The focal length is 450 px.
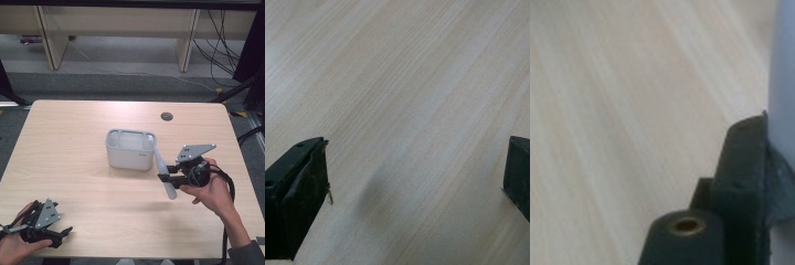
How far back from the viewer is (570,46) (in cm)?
31.1

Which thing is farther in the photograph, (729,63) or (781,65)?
(729,63)

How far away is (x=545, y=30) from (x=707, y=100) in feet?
0.412

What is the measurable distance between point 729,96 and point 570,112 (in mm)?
93

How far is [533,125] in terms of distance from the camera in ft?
0.936

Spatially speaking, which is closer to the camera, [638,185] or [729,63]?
[638,185]

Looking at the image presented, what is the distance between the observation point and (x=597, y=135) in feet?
0.893

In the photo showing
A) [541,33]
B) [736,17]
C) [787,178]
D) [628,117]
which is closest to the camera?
[787,178]

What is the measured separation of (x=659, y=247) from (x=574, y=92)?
0.234m

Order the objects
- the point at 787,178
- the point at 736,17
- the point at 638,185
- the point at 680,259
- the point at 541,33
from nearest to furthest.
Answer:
the point at 680,259
the point at 787,178
the point at 638,185
the point at 736,17
the point at 541,33

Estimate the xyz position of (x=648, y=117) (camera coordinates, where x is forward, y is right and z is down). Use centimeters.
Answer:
(27.1, -0.7, -0.9)

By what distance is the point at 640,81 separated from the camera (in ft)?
0.935

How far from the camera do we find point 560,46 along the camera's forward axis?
313 mm

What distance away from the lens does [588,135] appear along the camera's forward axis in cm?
27.3

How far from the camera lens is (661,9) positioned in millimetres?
313

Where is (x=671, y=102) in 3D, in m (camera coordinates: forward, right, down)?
(0.272, 0.006, -0.018)

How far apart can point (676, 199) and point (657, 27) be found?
0.401 ft

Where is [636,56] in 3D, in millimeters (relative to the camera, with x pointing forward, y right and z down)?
(296, -15, -48)

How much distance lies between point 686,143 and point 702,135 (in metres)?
0.010

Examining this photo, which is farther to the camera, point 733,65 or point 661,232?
point 733,65

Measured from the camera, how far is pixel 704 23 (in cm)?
29.8

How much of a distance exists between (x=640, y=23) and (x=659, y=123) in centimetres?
8.0

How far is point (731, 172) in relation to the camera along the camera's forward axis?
77 millimetres
